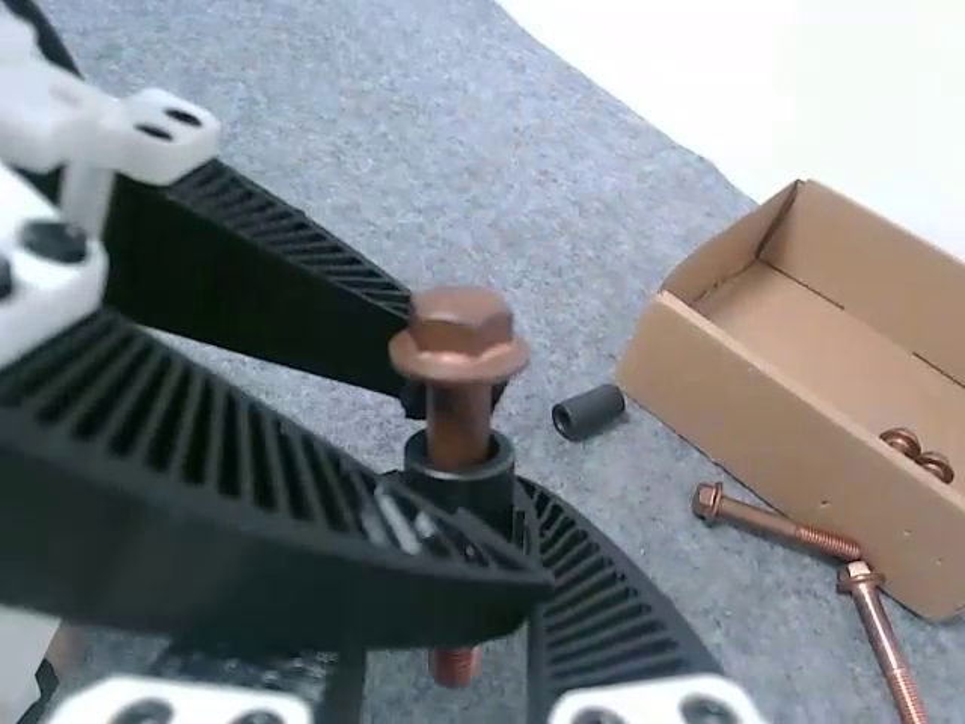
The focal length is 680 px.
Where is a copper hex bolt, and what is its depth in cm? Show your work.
Pixel: (712, 506)
Opposite edges: (693, 495), (846, 560)
Size in the image = sqrt((846 - 693)^2 + (560 - 495)^2) = 166 px
Physical size: about 7.3 cm
Distance = focal length * physical size / size in the image = 680 * 7.3 / 166 = 29.9 cm
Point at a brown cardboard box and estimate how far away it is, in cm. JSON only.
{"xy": [805, 335], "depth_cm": 39.9}
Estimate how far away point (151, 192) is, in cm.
10.0
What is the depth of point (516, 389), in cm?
34.5
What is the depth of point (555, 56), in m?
0.586
